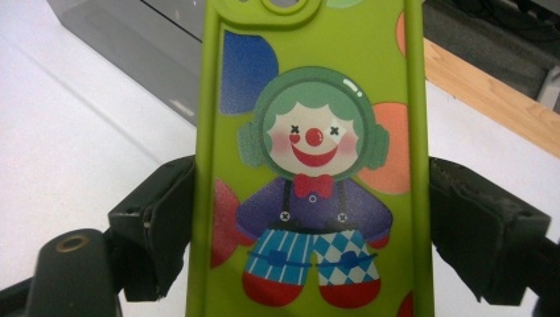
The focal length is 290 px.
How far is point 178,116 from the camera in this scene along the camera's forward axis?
233 millimetres

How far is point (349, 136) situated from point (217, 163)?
39 millimetres

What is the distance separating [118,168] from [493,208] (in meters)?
0.217

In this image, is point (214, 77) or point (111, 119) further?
point (111, 119)

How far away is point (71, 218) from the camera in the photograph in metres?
0.186

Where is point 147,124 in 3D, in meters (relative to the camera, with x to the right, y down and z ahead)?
(-0.104, -0.026, 0.226)

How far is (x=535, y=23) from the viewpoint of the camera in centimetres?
151.4

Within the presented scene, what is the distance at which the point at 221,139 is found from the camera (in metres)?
0.086

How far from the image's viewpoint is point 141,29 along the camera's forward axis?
176mm

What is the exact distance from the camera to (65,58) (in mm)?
243

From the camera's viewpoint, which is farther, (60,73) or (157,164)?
(60,73)

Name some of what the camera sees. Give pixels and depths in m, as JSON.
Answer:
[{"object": "cartoon clown", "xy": [311, 164], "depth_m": 0.082}]

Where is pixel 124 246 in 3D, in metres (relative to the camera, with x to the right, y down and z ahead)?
(-0.033, 0.019, 0.061)

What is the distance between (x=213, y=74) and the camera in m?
0.086

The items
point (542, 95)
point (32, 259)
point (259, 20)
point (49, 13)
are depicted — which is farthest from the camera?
point (542, 95)

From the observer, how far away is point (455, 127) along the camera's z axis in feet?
0.901

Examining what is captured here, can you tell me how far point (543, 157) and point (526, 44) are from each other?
5.682 ft

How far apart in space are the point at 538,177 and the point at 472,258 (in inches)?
10.83
